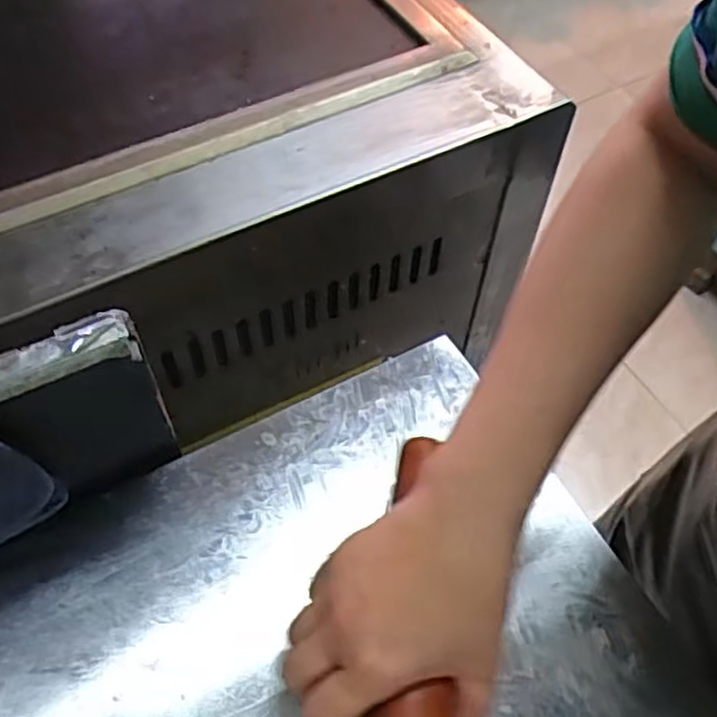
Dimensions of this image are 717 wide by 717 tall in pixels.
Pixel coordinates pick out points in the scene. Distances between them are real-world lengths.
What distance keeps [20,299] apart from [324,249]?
0.697 feet

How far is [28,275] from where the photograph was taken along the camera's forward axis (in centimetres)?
45.0

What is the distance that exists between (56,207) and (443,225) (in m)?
0.296

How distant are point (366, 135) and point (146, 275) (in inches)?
7.46

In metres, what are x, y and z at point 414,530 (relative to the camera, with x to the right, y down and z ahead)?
(0.026, 0.080, 0.347)

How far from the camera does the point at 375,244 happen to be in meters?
0.566

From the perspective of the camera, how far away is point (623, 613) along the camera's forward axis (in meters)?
0.423

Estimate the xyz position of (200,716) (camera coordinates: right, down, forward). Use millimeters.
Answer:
(-83, 188, 387)

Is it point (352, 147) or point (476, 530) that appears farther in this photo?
point (352, 147)

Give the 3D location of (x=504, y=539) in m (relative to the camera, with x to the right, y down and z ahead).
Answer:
(0.065, 0.080, 0.335)

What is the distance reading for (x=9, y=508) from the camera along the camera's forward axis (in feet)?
1.267

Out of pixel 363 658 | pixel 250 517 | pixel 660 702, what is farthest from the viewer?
pixel 250 517

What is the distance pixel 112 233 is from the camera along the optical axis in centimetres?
47.3

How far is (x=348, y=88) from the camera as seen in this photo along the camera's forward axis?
0.545 meters

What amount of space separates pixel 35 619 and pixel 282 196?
0.992 ft

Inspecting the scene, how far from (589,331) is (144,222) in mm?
293

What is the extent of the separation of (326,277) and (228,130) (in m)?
0.132

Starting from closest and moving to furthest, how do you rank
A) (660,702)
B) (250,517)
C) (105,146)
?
(660,702), (250,517), (105,146)

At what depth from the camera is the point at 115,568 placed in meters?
0.428

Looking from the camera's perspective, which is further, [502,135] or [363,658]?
[502,135]

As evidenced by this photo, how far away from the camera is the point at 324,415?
0.483m

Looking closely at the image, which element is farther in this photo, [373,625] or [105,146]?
[105,146]

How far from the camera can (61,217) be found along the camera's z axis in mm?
479
